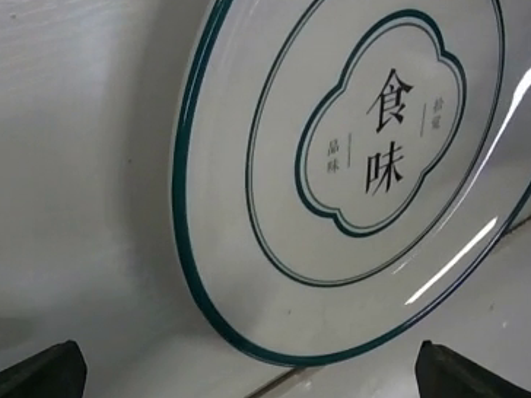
- Determine if the end effector, advanced 36 millimetres along its pointing direction, would still be short of the white plate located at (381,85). (yes/no)
- Yes
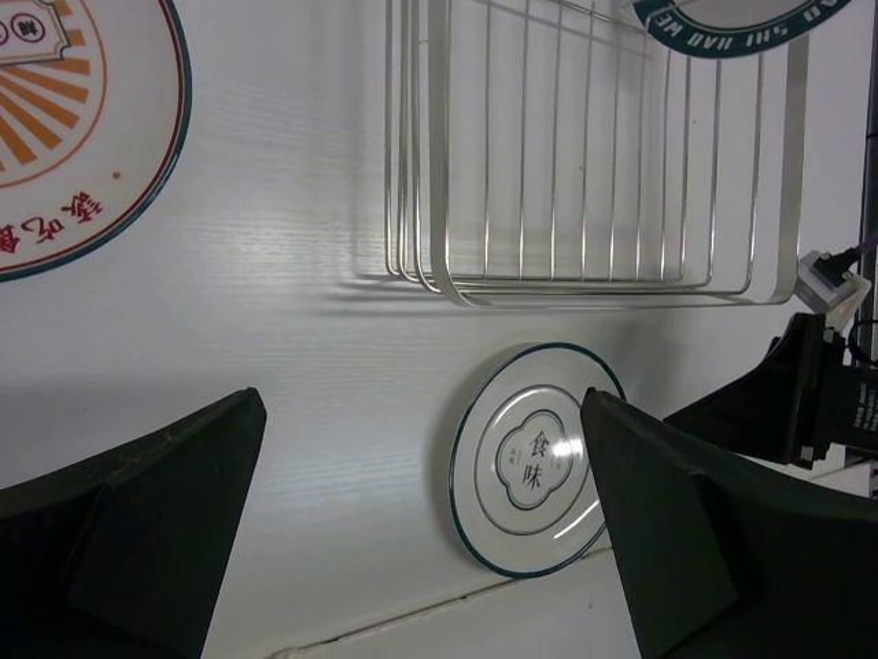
- Determine if the end effector, advanced 200 millimetres along its pointing direction, would still be short of the dish rack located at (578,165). (yes/no)
- Yes
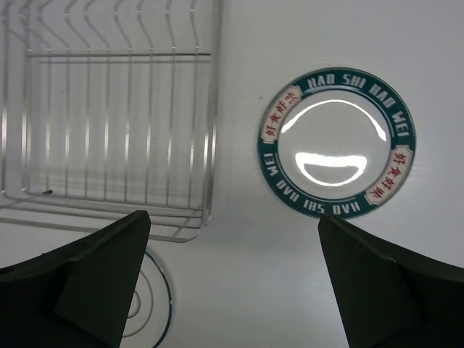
- Determine if the end effector, advanced 130 millimetres along its pointing direction, would still be short of the dish rack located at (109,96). (yes/no)
- Yes
